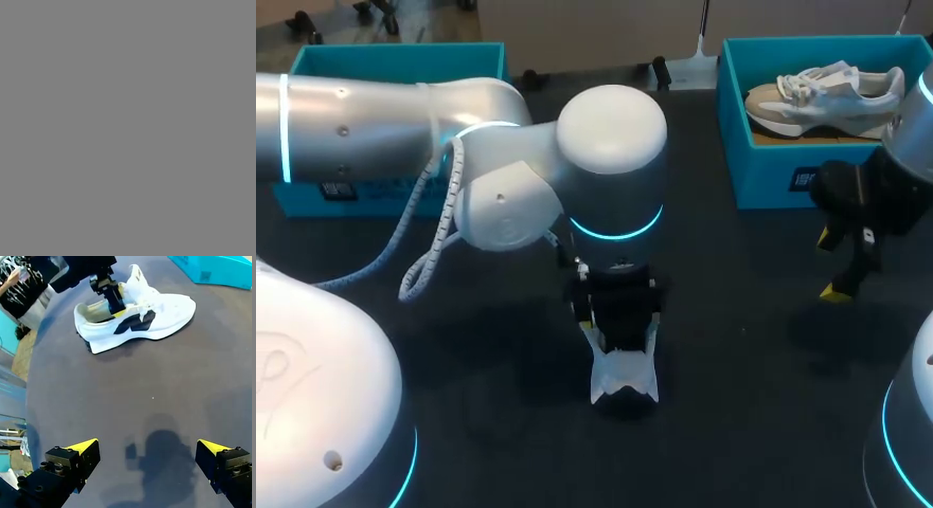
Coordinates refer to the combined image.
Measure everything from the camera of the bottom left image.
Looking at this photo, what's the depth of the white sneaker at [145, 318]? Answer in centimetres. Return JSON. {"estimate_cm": 26.4}
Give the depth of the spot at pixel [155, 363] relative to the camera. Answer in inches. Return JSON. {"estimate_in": 11.4}
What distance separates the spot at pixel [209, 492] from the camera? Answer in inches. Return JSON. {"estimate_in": 6.7}
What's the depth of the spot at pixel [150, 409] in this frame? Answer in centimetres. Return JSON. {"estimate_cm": 26.1}
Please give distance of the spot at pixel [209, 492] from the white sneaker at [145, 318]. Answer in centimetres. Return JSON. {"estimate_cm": 40.0}
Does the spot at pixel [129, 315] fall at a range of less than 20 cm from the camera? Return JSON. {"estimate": false}
